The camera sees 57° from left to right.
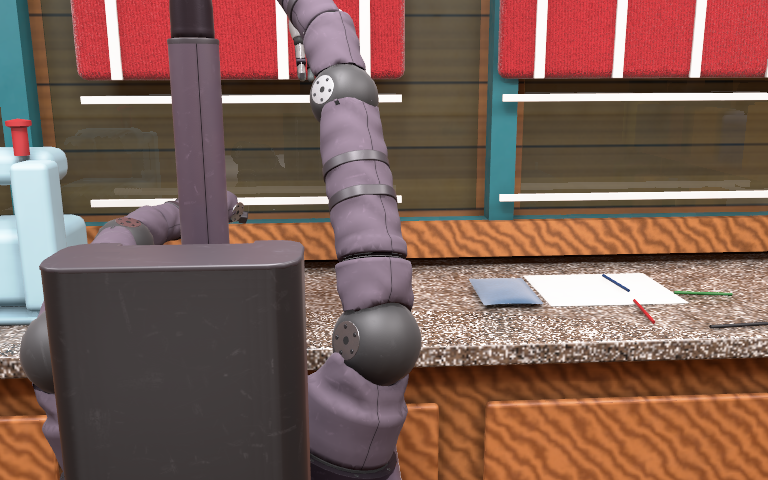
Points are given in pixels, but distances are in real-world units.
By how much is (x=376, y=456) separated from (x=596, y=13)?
141.3cm

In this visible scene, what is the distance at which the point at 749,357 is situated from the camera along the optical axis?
146.8 centimetres

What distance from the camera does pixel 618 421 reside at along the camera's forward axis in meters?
1.52

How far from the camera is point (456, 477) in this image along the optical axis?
5.100 feet

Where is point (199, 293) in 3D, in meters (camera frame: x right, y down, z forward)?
(-0.161, 0.047, 0.616)

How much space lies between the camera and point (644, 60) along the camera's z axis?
6.197 ft

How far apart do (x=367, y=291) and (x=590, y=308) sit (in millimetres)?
910

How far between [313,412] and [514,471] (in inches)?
31.39

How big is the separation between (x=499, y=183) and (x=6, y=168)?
122.8cm

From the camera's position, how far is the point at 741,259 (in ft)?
6.81

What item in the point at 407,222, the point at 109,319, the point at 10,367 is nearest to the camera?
the point at 109,319

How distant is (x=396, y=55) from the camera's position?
1847 mm

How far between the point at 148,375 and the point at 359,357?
30.1 centimetres

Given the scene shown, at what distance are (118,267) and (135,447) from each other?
16.9cm

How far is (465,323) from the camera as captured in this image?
1.54 meters

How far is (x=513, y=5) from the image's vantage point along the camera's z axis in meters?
1.84

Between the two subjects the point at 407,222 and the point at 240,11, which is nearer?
the point at 240,11

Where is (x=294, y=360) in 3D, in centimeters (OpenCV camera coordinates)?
(-8.2, 11.0, 64.4)

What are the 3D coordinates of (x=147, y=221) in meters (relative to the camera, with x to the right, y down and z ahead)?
(-0.421, -0.033, 1.260)

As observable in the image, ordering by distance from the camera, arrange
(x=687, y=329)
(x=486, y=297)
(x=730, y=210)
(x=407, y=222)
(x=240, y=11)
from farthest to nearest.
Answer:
1. (x=730, y=210)
2. (x=407, y=222)
3. (x=240, y=11)
4. (x=486, y=297)
5. (x=687, y=329)

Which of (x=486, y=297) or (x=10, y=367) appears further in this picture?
(x=486, y=297)

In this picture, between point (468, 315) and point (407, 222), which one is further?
point (407, 222)

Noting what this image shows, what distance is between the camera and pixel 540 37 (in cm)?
185.3
